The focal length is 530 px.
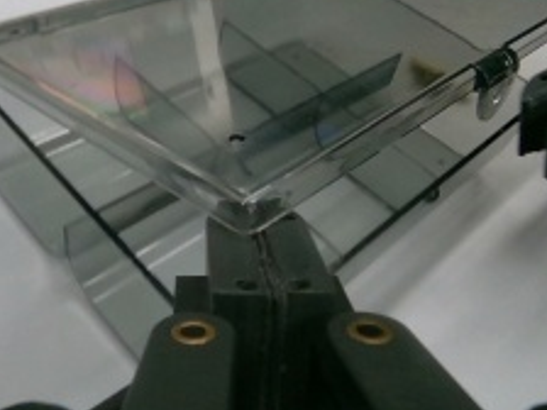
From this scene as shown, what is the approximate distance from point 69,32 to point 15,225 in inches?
2.62

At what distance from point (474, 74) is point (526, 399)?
0.342 ft

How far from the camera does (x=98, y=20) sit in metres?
0.177

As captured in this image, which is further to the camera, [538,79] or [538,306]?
[538,306]

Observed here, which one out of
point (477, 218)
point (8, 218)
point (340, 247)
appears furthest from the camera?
point (477, 218)

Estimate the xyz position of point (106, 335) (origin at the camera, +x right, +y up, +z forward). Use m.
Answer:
(-0.050, -0.039, 0.152)

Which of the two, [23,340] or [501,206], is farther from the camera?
[501,206]

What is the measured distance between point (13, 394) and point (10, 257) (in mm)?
46

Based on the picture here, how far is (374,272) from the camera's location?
0.652 feet

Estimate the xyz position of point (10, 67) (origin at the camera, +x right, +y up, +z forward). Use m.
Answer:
(-0.075, 0.040, 0.143)

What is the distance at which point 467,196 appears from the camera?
0.243 m

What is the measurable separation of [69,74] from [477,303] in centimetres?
16.1

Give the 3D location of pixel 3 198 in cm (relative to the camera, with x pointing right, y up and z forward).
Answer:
(-9.4, 0.2, 17.3)

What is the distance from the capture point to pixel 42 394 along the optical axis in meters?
0.136

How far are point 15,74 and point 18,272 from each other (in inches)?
2.40

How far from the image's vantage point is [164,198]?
7.48 inches

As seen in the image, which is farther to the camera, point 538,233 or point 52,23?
point 538,233

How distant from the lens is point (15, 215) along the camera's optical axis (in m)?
0.170

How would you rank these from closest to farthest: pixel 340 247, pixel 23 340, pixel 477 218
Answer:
pixel 23 340 → pixel 340 247 → pixel 477 218

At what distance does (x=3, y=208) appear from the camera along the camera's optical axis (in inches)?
6.72

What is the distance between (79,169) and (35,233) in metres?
0.033

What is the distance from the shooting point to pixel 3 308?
0.148 metres

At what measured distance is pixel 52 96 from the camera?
13.1 cm
